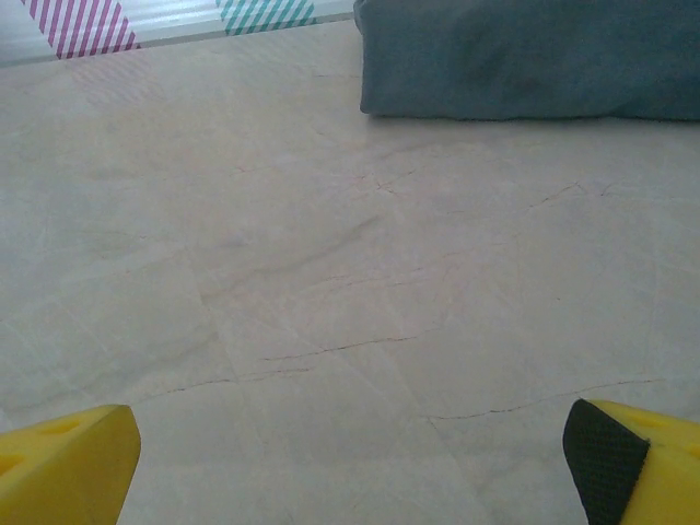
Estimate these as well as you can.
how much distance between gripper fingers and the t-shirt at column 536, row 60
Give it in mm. I estimate 222 mm.
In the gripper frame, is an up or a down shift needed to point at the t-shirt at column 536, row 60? It's up in the gripper's frame.
